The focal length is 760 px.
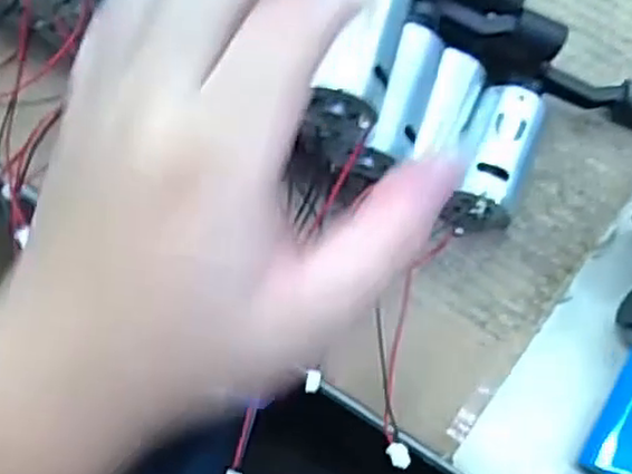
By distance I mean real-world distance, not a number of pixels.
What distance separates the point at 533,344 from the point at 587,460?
5.6 cm

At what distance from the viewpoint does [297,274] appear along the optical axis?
0.194 metres

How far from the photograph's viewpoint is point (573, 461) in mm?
340

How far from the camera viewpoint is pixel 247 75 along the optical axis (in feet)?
0.602

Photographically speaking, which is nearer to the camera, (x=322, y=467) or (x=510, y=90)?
(x=510, y=90)

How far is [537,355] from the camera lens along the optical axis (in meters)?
0.355

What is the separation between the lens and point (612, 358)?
0.354m

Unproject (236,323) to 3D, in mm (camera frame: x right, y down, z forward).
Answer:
(-20, 22, 188)

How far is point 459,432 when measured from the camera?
0.345m

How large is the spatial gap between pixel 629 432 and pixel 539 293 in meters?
0.073

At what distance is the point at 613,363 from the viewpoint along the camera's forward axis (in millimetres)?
353

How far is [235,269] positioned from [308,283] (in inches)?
0.85

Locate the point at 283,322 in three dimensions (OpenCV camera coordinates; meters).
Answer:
(-0.009, 0.023, 0.195)

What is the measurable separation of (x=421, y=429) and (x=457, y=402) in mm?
21

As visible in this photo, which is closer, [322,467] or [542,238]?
[542,238]

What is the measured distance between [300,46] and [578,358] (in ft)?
0.760

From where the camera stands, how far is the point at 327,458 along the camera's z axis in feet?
1.473

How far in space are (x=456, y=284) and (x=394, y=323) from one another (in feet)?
0.114

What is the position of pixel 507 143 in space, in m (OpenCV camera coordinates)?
(0.085, -0.040, 0.355)

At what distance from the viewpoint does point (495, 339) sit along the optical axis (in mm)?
358
